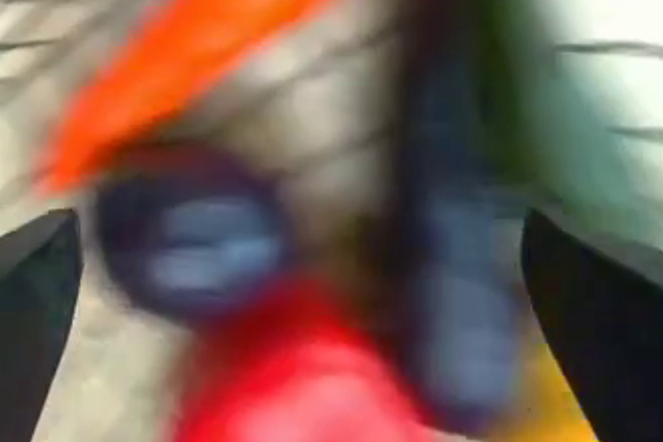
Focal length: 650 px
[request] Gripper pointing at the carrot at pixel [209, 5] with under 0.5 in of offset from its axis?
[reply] no
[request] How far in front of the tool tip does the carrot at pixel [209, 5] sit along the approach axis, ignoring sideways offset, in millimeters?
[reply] About 90 mm, forward only.
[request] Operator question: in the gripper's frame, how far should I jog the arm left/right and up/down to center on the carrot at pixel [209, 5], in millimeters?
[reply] It's 20 mm left and 23 mm up.
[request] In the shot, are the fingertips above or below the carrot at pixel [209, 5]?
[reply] In the shot, the fingertips are below the carrot at pixel [209, 5].
